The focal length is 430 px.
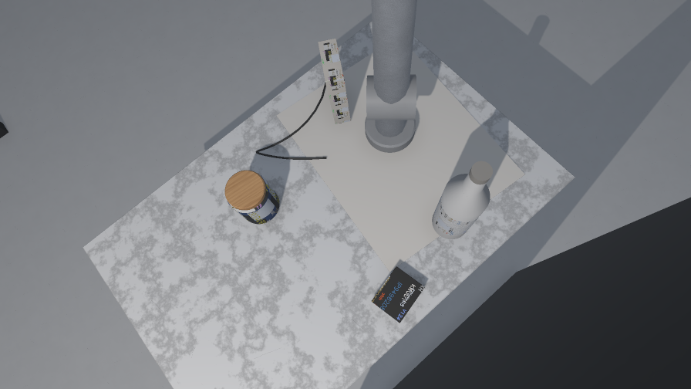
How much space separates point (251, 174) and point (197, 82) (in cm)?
136.8

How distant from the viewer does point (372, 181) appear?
93.4 centimetres

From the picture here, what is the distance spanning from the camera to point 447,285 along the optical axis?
0.858 metres

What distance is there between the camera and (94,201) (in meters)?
1.870

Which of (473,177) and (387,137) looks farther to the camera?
(387,137)

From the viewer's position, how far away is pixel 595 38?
1902mm

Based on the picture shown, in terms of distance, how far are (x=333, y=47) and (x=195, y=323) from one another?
2.043ft

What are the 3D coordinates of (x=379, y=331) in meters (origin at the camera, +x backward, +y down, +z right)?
(-0.843, 0.270, 0.066)

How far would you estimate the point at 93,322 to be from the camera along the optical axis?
171.1 cm

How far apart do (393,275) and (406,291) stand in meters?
0.038

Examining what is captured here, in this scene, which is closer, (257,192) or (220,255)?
(257,192)

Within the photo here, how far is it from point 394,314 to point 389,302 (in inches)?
0.97

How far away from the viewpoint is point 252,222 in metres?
0.918

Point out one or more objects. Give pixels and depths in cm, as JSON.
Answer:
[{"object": "jar", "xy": [251, 197], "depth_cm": 82.3}, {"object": "box", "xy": [335, 80], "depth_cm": 81.6}]

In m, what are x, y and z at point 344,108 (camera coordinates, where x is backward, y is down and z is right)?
(-0.922, -0.186, -0.002)

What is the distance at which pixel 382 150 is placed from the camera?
0.944 meters

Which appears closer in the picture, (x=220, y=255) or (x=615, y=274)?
(x=615, y=274)

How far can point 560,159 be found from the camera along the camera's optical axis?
1750 mm
